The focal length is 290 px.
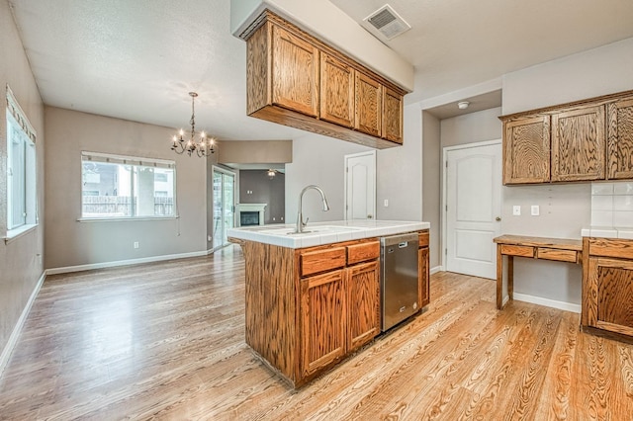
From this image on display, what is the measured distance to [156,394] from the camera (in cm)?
173

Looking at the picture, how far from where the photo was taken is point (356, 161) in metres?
5.27

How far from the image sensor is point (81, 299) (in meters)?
3.41

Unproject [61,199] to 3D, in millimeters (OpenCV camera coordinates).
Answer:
(-4128, -184, 4695)

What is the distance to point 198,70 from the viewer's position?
3.36 m

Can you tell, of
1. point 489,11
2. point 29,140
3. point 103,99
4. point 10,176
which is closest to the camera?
point 489,11

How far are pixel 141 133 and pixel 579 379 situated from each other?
6.64m

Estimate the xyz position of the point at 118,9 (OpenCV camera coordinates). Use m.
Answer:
(-1.59, -1.62, 2.32)

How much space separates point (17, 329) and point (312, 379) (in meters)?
2.67

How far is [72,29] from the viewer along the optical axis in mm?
2582

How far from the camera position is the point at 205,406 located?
162 centimetres

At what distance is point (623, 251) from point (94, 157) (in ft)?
22.7

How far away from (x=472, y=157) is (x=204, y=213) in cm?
527

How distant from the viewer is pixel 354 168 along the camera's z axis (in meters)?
5.31

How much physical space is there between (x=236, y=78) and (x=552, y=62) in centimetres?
353

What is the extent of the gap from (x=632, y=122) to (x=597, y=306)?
1653mm

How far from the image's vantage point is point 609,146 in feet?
8.70

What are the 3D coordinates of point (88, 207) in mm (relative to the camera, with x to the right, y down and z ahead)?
(-3926, -60, 4988)

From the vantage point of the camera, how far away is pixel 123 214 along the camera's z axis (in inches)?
210

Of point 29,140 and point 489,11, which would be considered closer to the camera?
point 489,11

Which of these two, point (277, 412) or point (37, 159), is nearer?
point (277, 412)

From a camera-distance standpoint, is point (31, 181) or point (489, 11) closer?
point (489, 11)

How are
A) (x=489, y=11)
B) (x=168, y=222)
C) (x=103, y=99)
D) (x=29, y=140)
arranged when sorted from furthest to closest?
(x=168, y=222) > (x=103, y=99) > (x=29, y=140) > (x=489, y=11)
